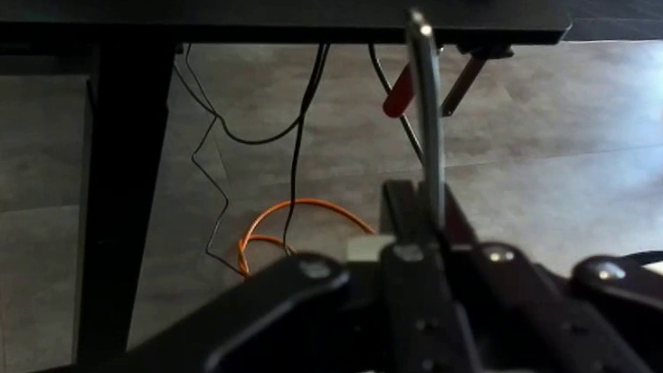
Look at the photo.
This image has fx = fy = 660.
What's the length of the vector from pixel 370,123 to pixel 184,280, in meters?
=> 0.6 m
What's the z-distance of pixel 612,58 from the camera, in meters?
=> 2.2 m
Check: pixel 447,161 nearer than 1.3 m to camera?
=> No
From the camera, how far is pixel 211,274, in meters?
=> 1.2 m
